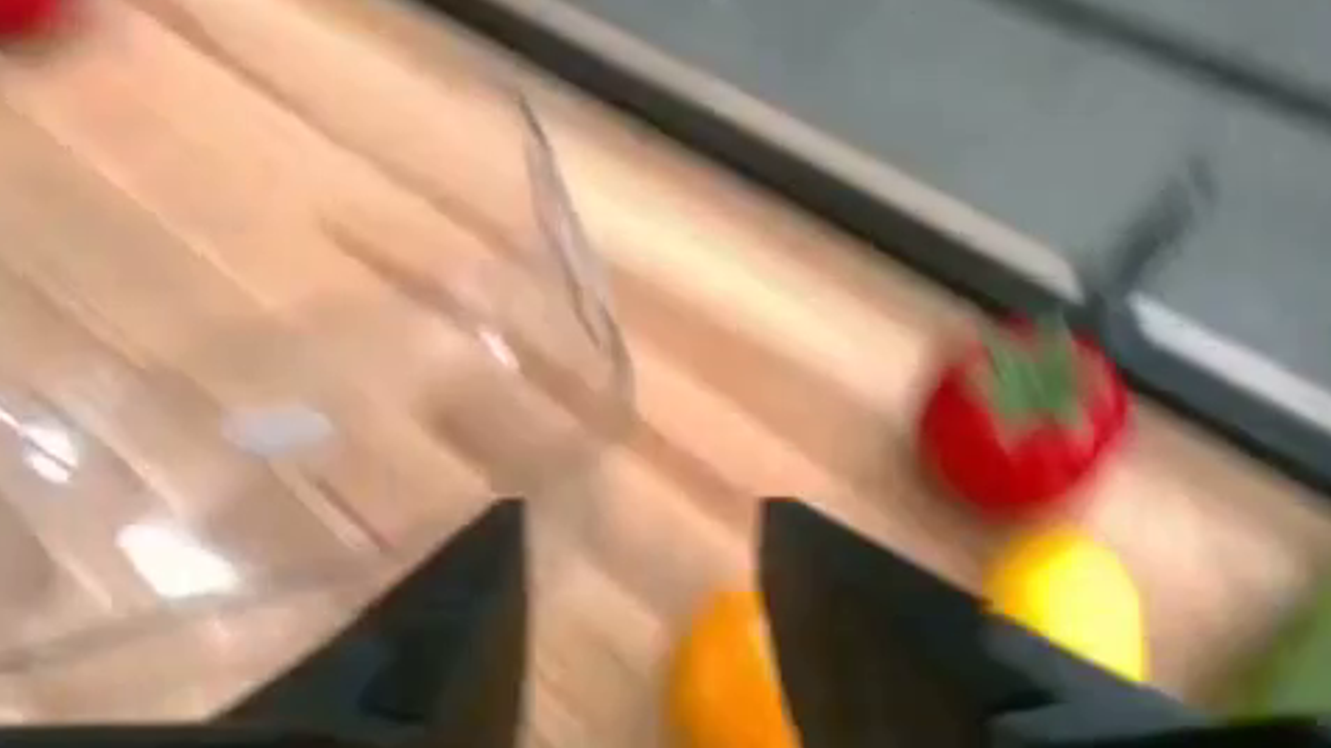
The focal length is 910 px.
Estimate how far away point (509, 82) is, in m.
0.458
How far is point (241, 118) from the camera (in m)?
0.462
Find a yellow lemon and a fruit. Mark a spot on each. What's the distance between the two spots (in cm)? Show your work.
Yellow lemon: at (1056, 576), depth ~ 28.1 cm
Fruit: at (1025, 406), depth ~ 30.0 cm
Difference across the image ~ 5.3 cm
Depth difference = 30.0 - 28.1 = 1.9 cm
Straight-line distance = sqrt(difference across the image**2 + depth difference**2) = sqrt(5.3**2 + 1.9**2) = 5.6 cm
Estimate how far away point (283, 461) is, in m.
0.372
